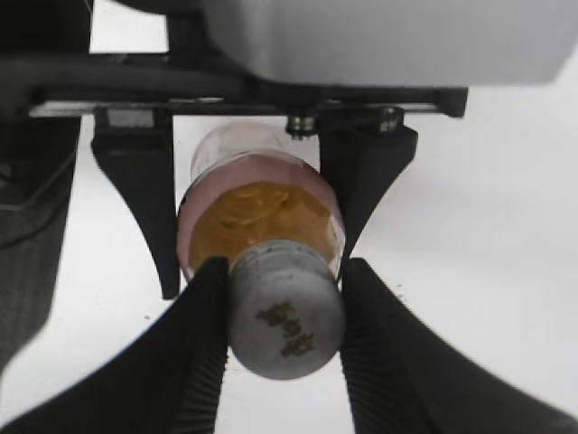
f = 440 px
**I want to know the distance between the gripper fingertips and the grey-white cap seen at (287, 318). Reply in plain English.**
17 millimeters.

